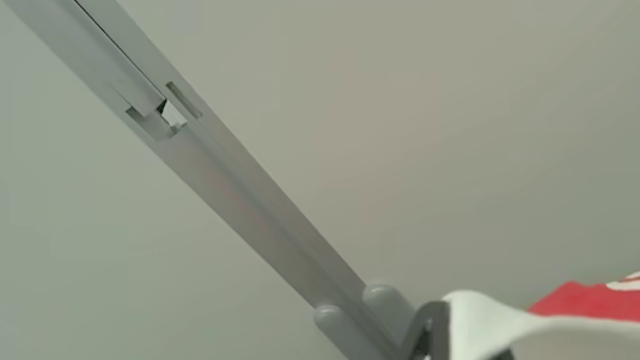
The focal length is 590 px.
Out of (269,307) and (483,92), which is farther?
(269,307)

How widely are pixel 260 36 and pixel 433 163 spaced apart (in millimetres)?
174

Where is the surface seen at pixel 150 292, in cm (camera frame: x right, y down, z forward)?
(-19.1, 13.0, 70.4)

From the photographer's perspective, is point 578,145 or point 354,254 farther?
point 354,254

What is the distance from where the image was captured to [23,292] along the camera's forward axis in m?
0.754

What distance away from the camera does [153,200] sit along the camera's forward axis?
24.59 inches

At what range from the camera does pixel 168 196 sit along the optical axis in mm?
619

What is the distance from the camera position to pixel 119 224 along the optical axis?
2.150 feet

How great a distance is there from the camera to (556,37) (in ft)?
1.428

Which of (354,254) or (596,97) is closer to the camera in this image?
(596,97)

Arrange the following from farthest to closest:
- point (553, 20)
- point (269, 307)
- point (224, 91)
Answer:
1. point (269, 307)
2. point (224, 91)
3. point (553, 20)

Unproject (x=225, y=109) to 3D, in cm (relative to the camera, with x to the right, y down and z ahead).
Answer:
(-7.9, -5.8, 54.7)

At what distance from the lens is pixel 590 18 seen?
0.421 m

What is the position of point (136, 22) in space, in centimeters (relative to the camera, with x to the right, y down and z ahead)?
(-14.1, -12.2, 52.4)

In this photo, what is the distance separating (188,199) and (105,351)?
0.302 metres

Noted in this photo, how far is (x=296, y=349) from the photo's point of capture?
0.706m

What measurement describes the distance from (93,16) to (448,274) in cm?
38.2

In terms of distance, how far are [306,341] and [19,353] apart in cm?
40.2

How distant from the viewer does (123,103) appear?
1.869 ft

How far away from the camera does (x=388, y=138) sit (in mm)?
520

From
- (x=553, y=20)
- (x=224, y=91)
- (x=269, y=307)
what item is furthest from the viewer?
(x=269, y=307)

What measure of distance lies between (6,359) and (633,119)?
0.826 m

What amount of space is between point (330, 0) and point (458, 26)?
9.7 centimetres
